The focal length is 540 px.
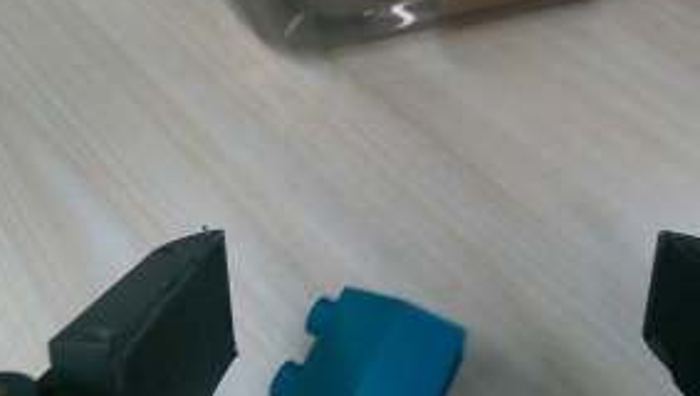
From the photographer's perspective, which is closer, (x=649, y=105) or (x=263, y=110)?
(x=649, y=105)

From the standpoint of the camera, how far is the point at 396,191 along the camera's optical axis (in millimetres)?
142

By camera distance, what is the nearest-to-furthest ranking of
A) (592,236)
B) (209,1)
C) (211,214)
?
1. (592,236)
2. (211,214)
3. (209,1)

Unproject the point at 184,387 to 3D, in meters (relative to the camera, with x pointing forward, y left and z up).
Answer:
(0.076, 0.023, -0.027)

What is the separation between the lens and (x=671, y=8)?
0.492 ft

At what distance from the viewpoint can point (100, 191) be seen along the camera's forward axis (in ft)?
0.52

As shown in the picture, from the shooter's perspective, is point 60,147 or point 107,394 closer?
point 107,394

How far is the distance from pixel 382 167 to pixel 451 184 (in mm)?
19

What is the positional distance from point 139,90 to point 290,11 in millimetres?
52

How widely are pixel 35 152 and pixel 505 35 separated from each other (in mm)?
143

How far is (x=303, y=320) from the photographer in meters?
0.13

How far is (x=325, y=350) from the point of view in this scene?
109 mm

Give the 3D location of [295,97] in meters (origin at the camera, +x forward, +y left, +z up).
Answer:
(0.159, 0.015, 0.029)

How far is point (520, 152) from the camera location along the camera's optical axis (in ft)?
0.46

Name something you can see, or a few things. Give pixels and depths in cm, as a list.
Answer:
- blue two-stud brick [369,387]: 9.4 cm
- wooden table [612,149]: 13.6 cm

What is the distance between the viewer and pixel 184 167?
15.6cm

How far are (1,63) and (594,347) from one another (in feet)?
0.65

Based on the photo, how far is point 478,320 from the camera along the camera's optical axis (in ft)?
0.41
